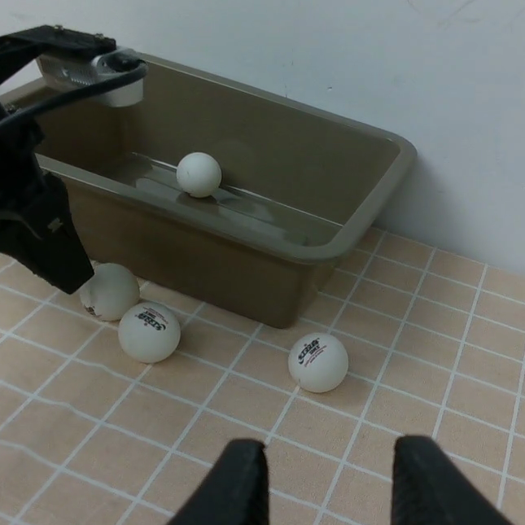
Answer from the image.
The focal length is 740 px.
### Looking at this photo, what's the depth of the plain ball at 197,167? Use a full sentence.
In camera coordinates, the plain ball at 197,167 has a depth of 25.6 inches.

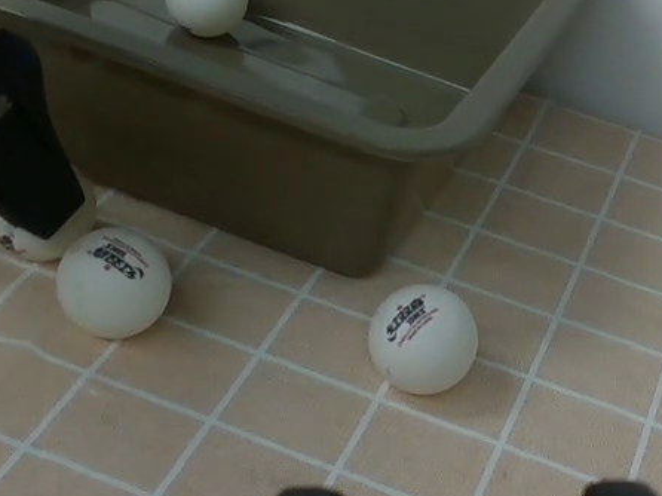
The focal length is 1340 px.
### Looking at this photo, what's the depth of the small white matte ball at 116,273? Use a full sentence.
In camera coordinates, the small white matte ball at 116,273 has a depth of 18.5 inches.

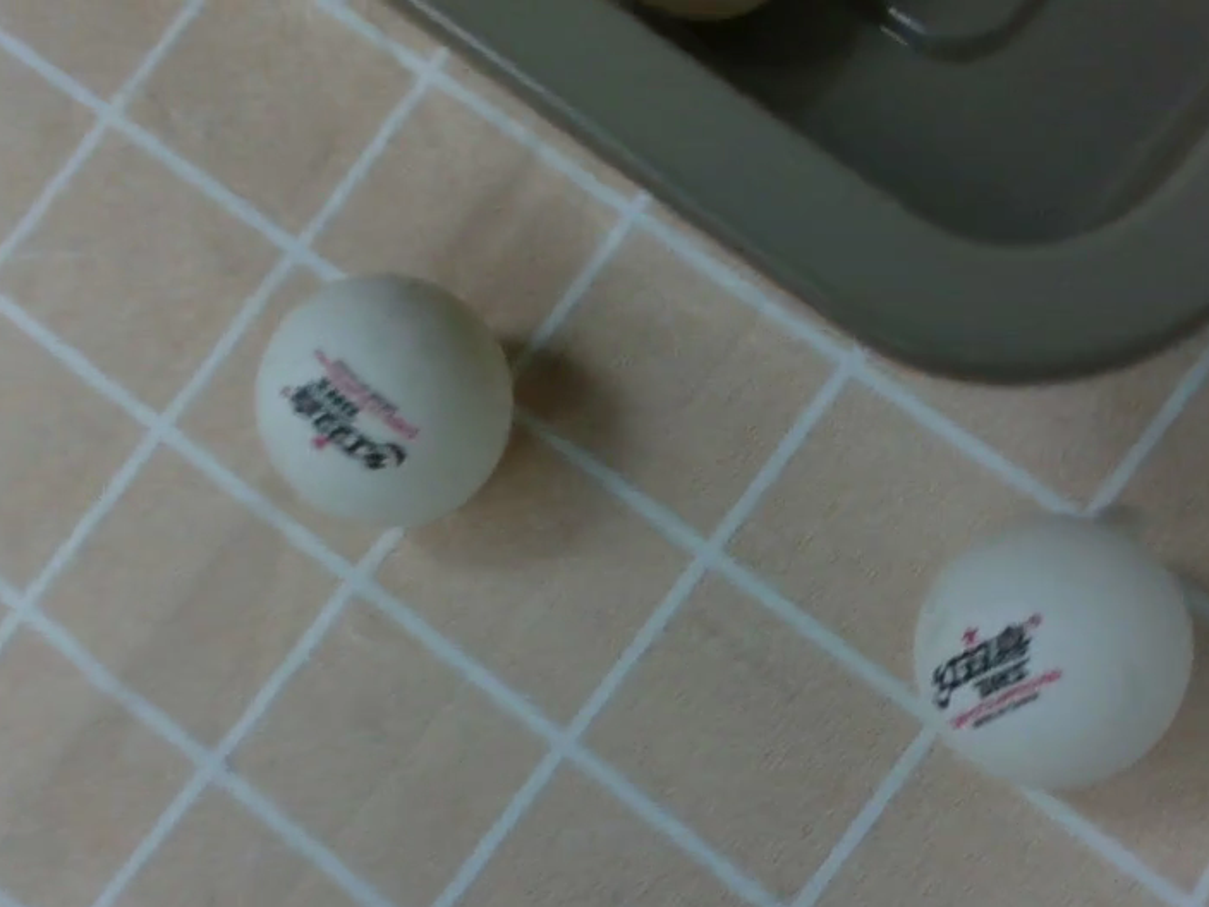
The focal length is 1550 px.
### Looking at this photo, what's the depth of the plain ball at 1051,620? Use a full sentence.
In camera coordinates, the plain ball at 1051,620 has a depth of 8.4 inches.

